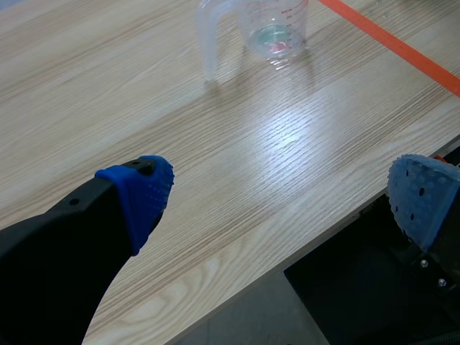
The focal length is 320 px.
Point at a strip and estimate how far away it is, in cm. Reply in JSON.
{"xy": [417, 59], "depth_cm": 34.4}
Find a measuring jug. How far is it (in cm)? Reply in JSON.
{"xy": [267, 5], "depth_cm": 30.5}
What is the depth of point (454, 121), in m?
0.30
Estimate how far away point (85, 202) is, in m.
0.08
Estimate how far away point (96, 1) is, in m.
0.50
